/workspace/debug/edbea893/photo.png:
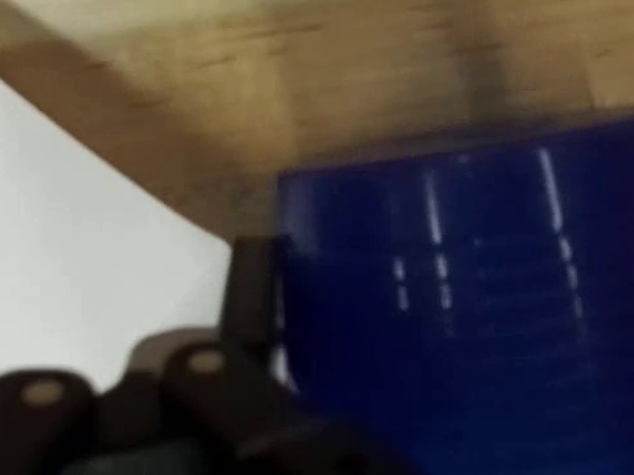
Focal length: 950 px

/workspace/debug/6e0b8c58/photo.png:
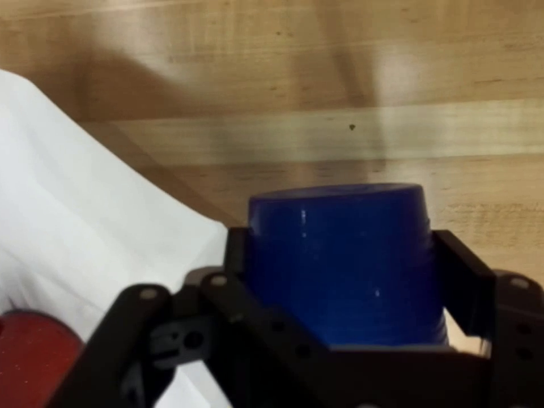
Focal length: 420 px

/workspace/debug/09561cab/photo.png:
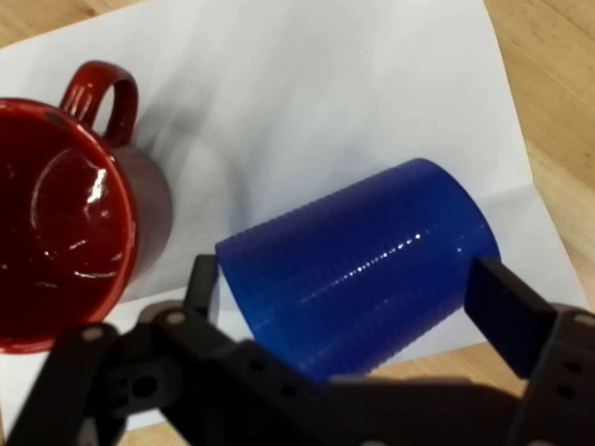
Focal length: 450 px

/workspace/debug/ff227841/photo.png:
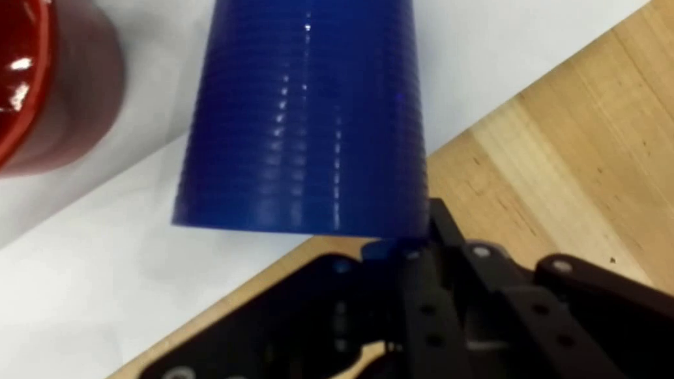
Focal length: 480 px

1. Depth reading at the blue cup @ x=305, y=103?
about 12.0 cm
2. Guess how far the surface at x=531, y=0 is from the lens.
about 21.5 cm
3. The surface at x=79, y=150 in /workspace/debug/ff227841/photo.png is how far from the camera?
about 18.7 cm
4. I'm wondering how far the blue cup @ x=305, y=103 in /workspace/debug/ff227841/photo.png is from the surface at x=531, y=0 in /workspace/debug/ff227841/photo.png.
about 15.0 cm
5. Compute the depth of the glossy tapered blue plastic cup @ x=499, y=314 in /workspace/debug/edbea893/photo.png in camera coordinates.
about 13.6 cm
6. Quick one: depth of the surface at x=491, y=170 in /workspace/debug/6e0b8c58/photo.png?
about 21.0 cm
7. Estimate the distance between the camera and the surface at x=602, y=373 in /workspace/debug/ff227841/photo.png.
about 7.8 cm
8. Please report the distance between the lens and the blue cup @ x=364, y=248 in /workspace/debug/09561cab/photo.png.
about 16.1 cm
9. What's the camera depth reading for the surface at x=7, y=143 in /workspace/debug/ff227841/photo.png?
about 12.7 cm
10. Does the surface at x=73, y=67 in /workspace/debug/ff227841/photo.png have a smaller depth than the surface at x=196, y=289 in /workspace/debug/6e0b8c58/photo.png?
no
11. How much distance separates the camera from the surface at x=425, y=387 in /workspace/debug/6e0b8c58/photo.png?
about 8.4 cm
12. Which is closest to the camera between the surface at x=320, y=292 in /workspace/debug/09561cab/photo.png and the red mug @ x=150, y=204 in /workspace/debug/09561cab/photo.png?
the surface at x=320, y=292 in /workspace/debug/09561cab/photo.png
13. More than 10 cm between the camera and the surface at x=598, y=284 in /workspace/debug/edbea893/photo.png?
yes
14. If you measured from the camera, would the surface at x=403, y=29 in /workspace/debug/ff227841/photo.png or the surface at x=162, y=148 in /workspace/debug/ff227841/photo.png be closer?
the surface at x=403, y=29 in /workspace/debug/ff227841/photo.png
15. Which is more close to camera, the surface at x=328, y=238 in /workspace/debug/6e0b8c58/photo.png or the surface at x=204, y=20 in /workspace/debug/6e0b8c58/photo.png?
the surface at x=328, y=238 in /workspace/debug/6e0b8c58/photo.png
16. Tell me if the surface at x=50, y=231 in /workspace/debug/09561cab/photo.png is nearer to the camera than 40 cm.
yes
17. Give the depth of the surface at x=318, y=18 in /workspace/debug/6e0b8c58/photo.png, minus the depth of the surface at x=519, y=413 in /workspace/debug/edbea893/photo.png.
5.4 cm
